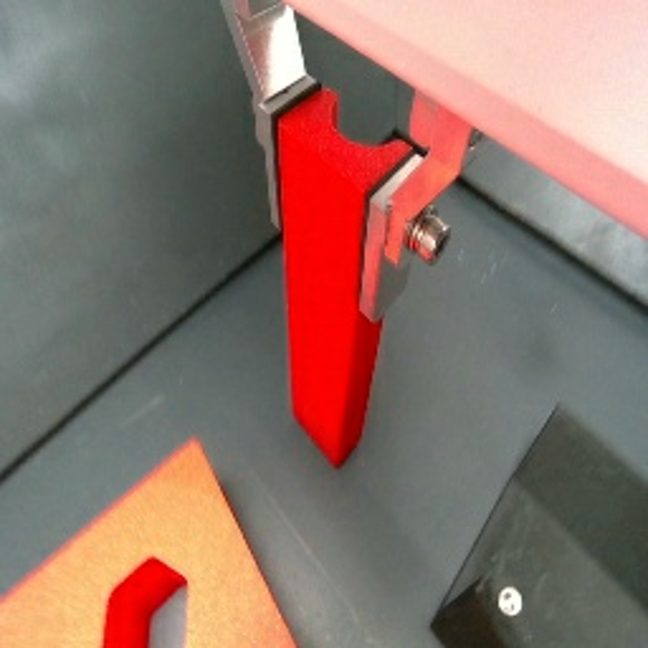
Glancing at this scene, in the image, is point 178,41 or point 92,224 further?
point 178,41

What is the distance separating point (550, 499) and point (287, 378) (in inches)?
6.33

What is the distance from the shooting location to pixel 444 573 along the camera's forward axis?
0.207 metres

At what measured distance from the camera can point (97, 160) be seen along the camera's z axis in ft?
0.808

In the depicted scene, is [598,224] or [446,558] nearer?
[446,558]

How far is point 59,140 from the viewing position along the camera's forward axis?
236mm

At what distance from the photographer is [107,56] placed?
0.247 m

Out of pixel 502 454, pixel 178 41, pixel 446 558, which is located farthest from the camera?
pixel 178 41

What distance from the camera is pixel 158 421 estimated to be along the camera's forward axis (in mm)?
249

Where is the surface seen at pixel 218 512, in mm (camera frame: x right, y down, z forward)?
(-43, 63, 174)

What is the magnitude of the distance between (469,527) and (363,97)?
27.2 cm

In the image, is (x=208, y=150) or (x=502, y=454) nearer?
(x=502, y=454)

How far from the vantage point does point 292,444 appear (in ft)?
0.793

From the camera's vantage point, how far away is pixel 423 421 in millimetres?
247

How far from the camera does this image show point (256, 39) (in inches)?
4.71

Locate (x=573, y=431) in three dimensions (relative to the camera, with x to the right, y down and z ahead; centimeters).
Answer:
(13.4, 4.2, 20.5)

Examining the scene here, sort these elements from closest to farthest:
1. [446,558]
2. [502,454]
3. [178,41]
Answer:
[446,558], [502,454], [178,41]

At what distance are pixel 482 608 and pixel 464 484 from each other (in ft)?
0.312

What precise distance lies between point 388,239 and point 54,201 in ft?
0.718

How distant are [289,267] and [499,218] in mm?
237

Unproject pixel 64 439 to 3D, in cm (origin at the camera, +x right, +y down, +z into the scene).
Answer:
(-15.7, 5.4, 24.4)

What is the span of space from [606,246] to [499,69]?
11.20 inches

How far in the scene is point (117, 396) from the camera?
258mm
